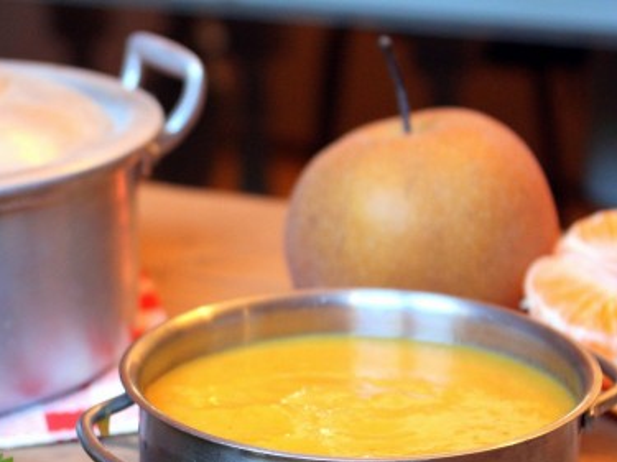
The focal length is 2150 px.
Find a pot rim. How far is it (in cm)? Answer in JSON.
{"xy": [366, 298], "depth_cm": 59.8}
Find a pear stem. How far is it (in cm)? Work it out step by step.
Location: (397, 81)
Edge pixels: (384, 35), (410, 133)
Span in the image = sqrt((410 - 384)^2 + (133 - 35)^2) = 101 px
Physical span ≈ 3.2 cm
Distance = focal length * physical span / span in the image = 2150 * 3.2 / 101 = 68.1 cm
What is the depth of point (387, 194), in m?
0.655
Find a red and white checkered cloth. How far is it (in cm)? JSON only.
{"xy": [66, 405], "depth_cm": 63.1}
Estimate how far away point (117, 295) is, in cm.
64.4
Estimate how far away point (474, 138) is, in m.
0.663
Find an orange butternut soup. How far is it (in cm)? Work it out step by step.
Location: (359, 397)
Edge pixels: (145, 393), (573, 400)
Span in the image = sqrt((573 - 145)^2 + (400 - 393)^2) = 428 px
Physical span ≈ 11.2 cm
Distance = focal length * physical span / span in the image = 2150 * 11.2 / 428 = 56.3 cm
